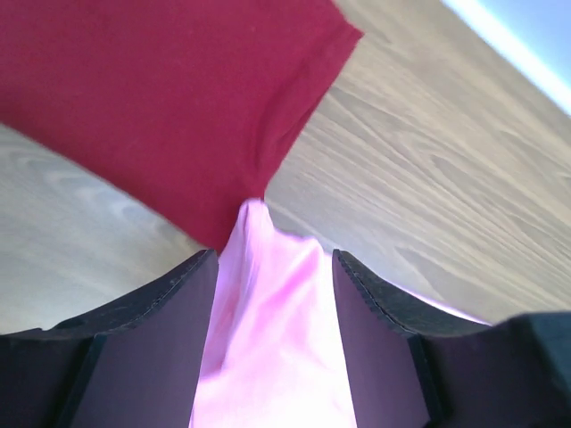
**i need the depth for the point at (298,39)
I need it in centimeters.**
28 centimeters

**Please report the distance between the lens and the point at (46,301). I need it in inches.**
9 inches

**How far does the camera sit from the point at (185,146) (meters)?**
0.25 meters

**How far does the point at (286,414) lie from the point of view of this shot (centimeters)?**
29 centimeters

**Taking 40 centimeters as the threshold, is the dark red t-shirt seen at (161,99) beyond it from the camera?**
No

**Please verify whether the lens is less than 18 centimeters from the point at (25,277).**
No

